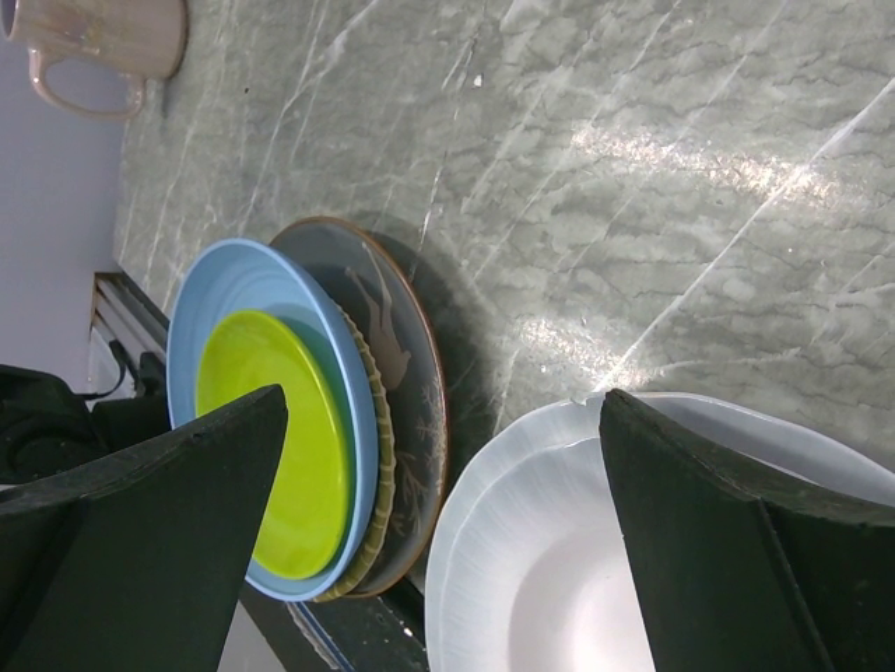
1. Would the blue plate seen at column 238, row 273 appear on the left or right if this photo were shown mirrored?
right
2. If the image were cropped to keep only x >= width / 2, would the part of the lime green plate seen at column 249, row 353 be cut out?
yes
